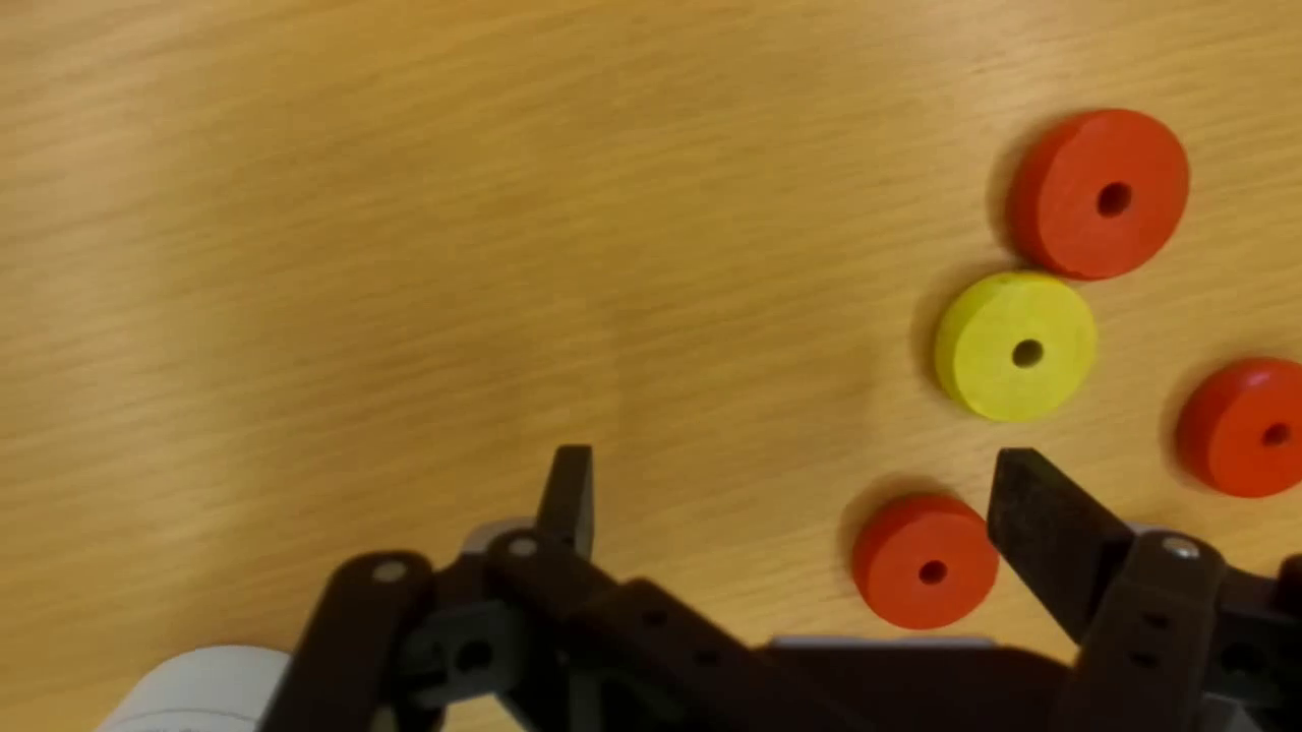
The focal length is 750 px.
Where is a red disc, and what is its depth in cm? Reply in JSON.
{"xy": [1241, 418], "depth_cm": 18.6}
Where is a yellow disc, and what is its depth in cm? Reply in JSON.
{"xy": [1014, 337], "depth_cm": 17.1}
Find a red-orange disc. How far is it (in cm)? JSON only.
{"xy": [1101, 186], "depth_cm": 16.1}
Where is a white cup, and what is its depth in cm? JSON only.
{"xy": [205, 692], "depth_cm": 17.5}
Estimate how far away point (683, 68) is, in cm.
15.2
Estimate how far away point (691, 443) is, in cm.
18.4
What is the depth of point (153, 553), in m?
0.18
